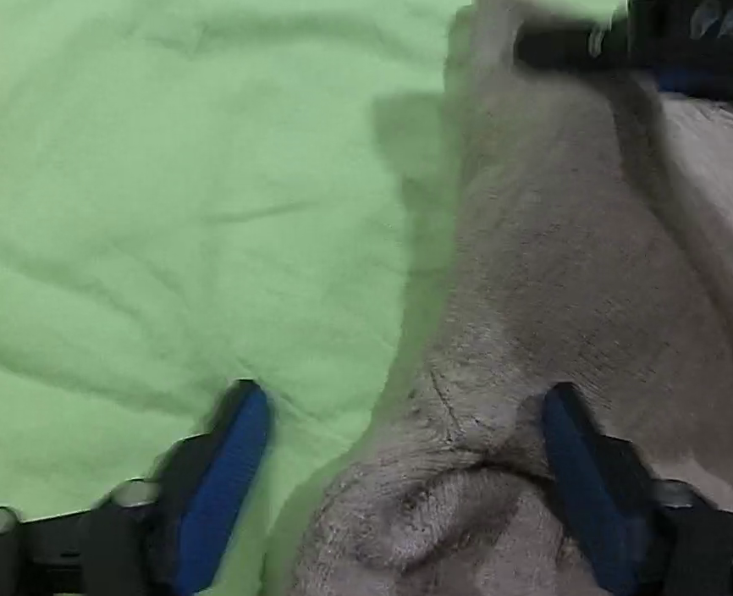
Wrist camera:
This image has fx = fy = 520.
Query: The point at (x=504, y=383) is how far from the camera? [centimetres]
Result: Looks like 12.7 centimetres.
Query: Pick the nearer of the small beige knitted sweater at pixel (x=586, y=279) and the point at (x=564, y=543).
Result: the point at (x=564, y=543)
Query: Depth to the green bedsheet at pixel (x=78, y=68), please. [centimetres]
Result: Roughly 13.7 centimetres from the viewpoint.
Query: What's the distance between the small beige knitted sweater at pixel (x=586, y=279) and the green bedsheet at pixel (x=78, y=68)? [centimetres]
Result: Around 17.1 centimetres.
Query: Which of these is closer to the viewer: the point at (x=66, y=532) or the point at (x=314, y=229)?
Result: It's the point at (x=66, y=532).
Query: Compared with the point at (x=279, y=245), is the point at (x=294, y=37) farther from the camera?
Result: yes
